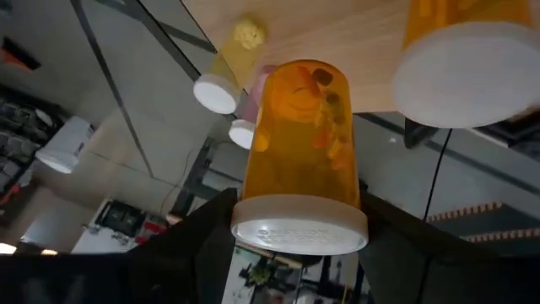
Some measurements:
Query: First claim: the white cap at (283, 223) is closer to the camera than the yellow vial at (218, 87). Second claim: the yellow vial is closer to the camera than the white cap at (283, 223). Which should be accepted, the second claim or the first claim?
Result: the first claim
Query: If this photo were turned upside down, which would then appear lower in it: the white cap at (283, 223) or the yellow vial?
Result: the yellow vial
